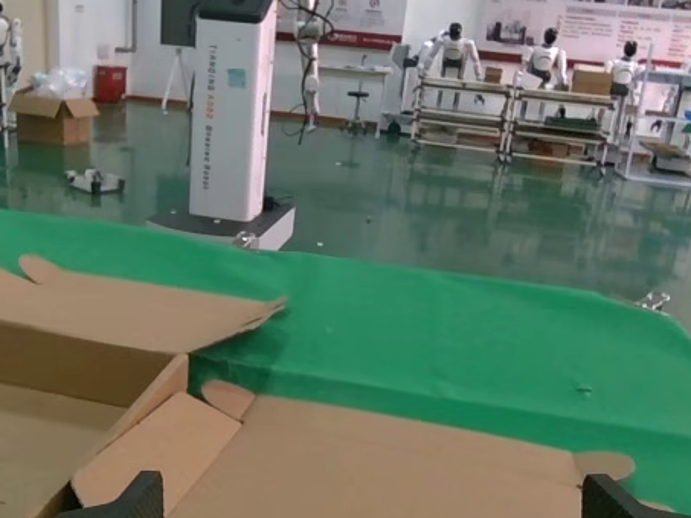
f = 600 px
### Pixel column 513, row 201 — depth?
Estimated at 464.6cm.

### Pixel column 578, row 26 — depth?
Estimated at 617.5cm.

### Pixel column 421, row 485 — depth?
Estimated at 39.2cm.

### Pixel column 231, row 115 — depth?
Estimated at 256.6cm.

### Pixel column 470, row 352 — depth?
Estimated at 59.7cm.

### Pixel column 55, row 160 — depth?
Estimated at 448.2cm.

